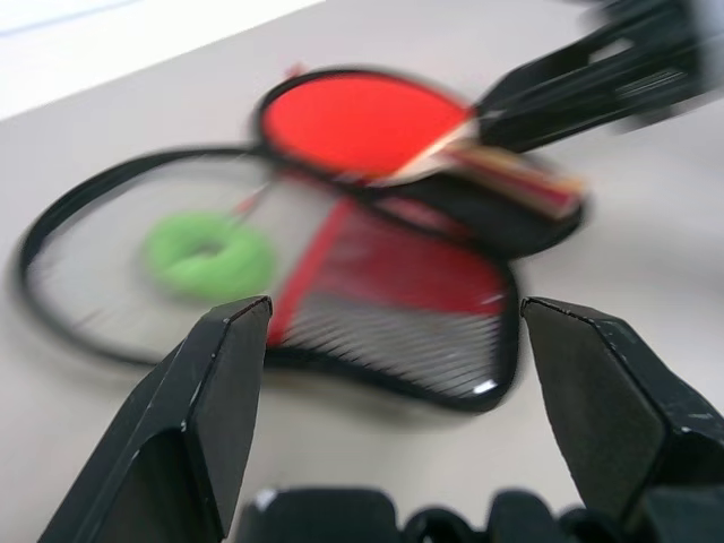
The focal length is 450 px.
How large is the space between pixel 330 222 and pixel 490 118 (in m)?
0.11

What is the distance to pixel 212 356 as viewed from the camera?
7.0 cm

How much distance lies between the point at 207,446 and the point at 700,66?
0.23 m

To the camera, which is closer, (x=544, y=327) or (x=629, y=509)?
(x=629, y=509)

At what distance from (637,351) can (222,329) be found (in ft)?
0.23

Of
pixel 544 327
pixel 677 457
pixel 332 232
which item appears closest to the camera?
pixel 677 457

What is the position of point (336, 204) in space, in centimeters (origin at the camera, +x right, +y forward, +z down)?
(-1.6, 27.9, -4.3)

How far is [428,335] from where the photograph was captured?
22.0 cm

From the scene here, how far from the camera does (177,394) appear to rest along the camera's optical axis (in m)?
0.06

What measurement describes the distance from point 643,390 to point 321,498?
48 mm

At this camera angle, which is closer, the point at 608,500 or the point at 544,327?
the point at 608,500

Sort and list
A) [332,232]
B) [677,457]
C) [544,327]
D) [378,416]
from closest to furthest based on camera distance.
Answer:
1. [677,457]
2. [544,327]
3. [378,416]
4. [332,232]

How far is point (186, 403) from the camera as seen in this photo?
0.06 meters

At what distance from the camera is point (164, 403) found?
0.06 metres

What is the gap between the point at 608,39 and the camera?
0.20 m

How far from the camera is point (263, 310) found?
0.330 ft

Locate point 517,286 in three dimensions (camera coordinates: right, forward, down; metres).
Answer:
(0.086, 0.247, 0.007)

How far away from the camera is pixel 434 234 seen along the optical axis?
0.27 m

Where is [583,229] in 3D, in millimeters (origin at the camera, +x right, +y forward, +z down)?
(142, 286, -29)

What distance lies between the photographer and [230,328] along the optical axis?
0.08 meters

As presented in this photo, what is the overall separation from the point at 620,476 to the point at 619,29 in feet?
0.66

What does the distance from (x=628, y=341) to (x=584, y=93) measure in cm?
16.1

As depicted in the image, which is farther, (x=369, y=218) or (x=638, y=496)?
(x=369, y=218)
